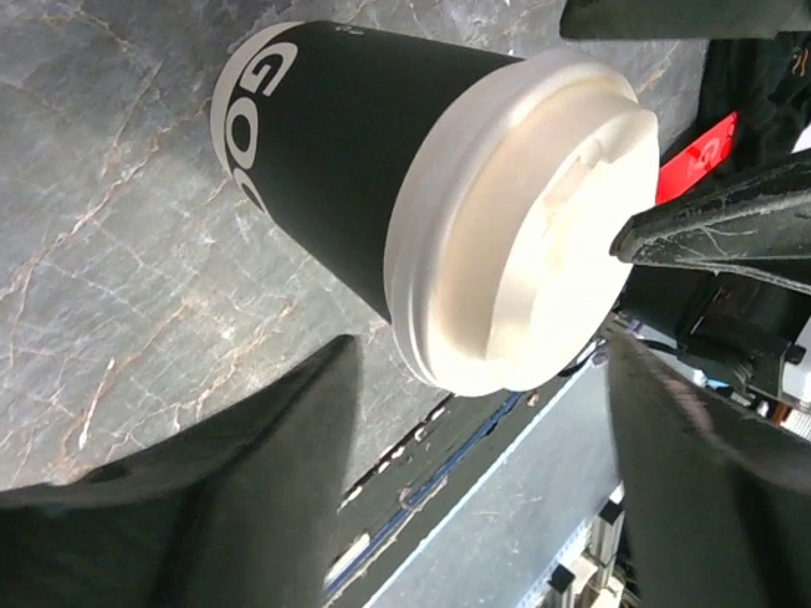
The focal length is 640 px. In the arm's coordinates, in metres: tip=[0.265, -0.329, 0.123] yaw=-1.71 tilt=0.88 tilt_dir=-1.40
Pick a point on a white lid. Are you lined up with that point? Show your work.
White lid: pixel (527, 184)
Where the gripper would land, going straight down: (221, 187)
Error right in the image ≈ 0.005 m
Error up in the image ≈ 0.044 m
Image right, in the arm's axes = (cos(yaw), sin(yaw)) = (cos(-1.71), sin(-1.71)) = (-0.139, -0.990)
Image up, in the arm's axes = (-sin(yaw), cos(yaw)) = (0.990, -0.139)
Move = error right * image right + error up * image up = 0.005 * (-0.139, -0.990) + 0.044 * (0.990, -0.139) = (0.043, -0.011) m
Target = tip + move = (0.265, -0.329) + (0.043, -0.011) = (0.308, -0.340) m
Distance to move = sqrt(0.043^2 + (-0.011)^2) = 0.044 m
Lined up (within 0.02 m)? 0.044 >= 0.02, so no
